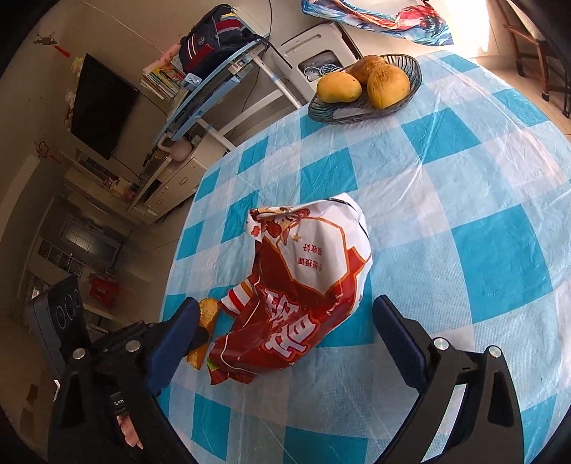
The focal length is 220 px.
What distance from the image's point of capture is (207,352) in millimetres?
174

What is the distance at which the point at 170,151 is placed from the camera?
1.301m

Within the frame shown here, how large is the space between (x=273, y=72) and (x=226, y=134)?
28.52 inches

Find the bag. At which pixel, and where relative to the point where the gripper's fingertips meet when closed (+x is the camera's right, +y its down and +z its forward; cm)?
(303, 293), offset (0.8, -1.0, -2.3)

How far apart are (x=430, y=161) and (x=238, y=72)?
37.18 inches

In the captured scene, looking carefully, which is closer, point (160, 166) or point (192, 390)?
point (192, 390)

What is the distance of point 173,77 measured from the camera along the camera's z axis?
0.965 m

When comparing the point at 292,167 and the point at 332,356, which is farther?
the point at 292,167

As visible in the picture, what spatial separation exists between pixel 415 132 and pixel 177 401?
13.75 inches

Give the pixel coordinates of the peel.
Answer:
(204, 321)

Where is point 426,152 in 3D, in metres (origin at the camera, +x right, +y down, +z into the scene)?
(0.105, -0.065, 0.131)

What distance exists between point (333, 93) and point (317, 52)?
87.9cm

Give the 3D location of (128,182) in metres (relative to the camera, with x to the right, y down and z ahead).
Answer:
(-2.056, -0.747, 2.252)

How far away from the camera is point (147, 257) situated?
201.8 cm

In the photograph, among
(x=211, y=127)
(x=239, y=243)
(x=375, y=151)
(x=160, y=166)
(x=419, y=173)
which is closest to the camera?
(x=419, y=173)

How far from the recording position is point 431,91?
14.6cm

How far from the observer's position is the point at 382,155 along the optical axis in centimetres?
15.7

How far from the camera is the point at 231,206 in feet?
0.887

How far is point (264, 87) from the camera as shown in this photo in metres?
1.126
